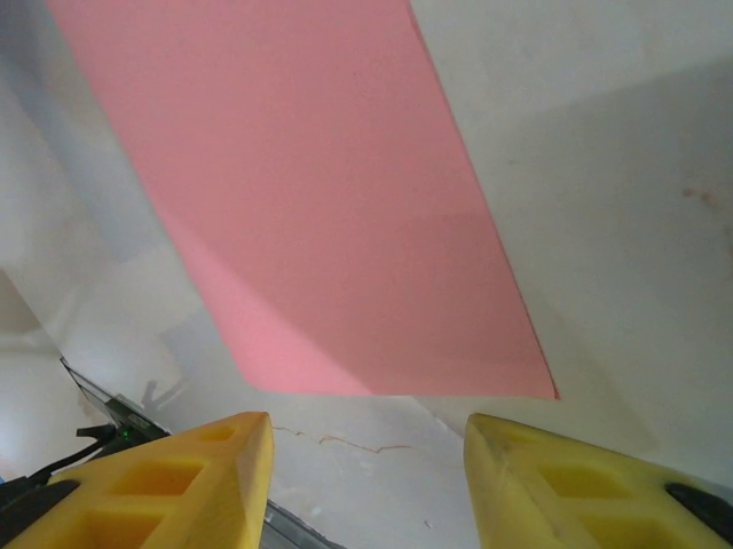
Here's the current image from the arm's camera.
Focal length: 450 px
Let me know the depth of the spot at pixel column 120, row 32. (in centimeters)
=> I'd estimate 10.6 cm.
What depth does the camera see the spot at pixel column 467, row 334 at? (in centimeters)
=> 8.1 cm.
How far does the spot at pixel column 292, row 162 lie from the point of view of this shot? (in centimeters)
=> The depth is 8.8 cm.
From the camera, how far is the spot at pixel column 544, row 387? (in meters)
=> I'd estimate 0.075 m.
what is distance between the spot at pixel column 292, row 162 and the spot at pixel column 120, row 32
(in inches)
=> It comes to 2.3 in.
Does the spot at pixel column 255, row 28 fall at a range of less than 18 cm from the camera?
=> yes
